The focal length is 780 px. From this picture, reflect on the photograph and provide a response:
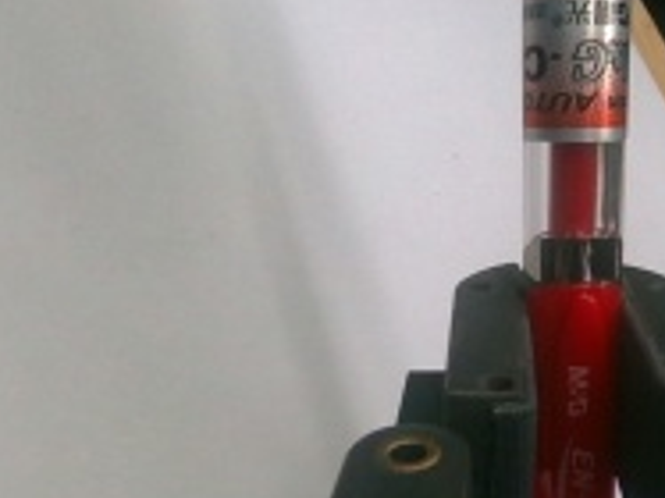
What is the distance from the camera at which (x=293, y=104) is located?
28.7cm

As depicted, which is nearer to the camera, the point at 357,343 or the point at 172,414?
the point at 172,414

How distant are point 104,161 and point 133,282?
39mm

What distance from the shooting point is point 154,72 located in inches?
10.29

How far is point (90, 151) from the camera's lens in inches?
9.16

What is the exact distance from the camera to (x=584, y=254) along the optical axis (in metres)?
0.09

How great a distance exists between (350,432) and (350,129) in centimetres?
12.2

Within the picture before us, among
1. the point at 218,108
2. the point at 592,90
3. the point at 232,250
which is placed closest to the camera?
the point at 592,90

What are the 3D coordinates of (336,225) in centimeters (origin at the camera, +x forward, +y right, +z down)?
(26.2, 0.2, -0.8)

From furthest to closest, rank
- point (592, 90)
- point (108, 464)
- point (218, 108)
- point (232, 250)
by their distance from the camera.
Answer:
point (218, 108) → point (232, 250) → point (108, 464) → point (592, 90)

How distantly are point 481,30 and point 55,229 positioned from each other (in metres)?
0.25

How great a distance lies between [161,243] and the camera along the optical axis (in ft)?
0.74

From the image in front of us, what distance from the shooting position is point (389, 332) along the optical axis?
9.74 inches

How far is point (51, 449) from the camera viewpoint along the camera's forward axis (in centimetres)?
18.1

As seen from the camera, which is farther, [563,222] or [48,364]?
[48,364]

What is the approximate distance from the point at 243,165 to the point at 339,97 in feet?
0.20

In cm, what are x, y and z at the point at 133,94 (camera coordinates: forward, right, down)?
(25.2, -5.8, -4.7)

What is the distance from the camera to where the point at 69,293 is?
0.671 ft

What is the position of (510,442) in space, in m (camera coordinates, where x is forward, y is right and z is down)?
(0.069, 0.016, 0.018)

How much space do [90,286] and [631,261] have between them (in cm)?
23.9

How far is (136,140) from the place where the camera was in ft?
0.80

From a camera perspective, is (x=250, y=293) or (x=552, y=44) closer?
(x=552, y=44)

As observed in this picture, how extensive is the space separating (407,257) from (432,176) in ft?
0.16
